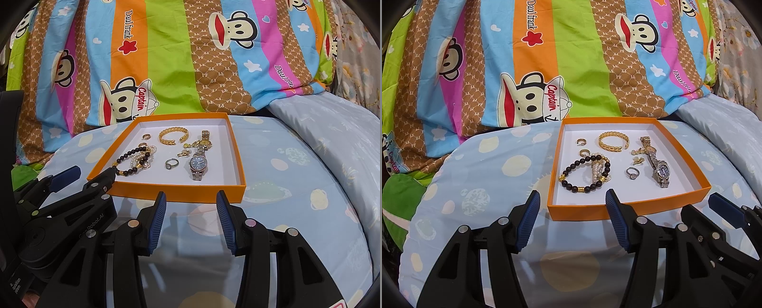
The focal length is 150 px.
1. Is it point (176,209) or point (95,208) that's farther from the camera? Answer in a sentence.
Of point (176,209) and point (95,208), the camera is farther from point (176,209).
2. Please tell me the depth of point (299,212) as seen from the camera. Answer in a sentence.
From the lens, point (299,212) is about 13.5cm away.
3. How far from the camera would you say point (240,252) is? Answer in a sentence.
In camera coordinates, point (240,252) has a depth of 6.2cm.
4. Pick the farther one: point (265,43) or point (185,187). Answer in a sentence.
Seen from the camera, of point (265,43) and point (185,187) the further one is point (265,43).
